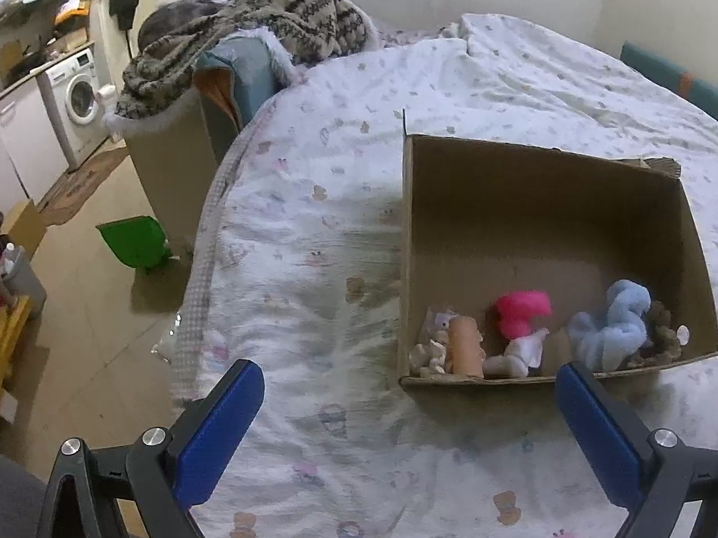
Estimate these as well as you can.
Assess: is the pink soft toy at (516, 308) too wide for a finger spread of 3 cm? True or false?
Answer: True
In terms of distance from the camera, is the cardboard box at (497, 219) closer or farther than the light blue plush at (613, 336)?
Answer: Farther
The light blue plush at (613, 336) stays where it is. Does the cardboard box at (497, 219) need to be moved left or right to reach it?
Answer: Right
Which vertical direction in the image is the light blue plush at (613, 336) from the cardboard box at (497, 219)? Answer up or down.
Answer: Down
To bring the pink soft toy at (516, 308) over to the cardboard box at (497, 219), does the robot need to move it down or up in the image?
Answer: Up
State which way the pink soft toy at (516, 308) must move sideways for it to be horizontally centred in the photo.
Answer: Left
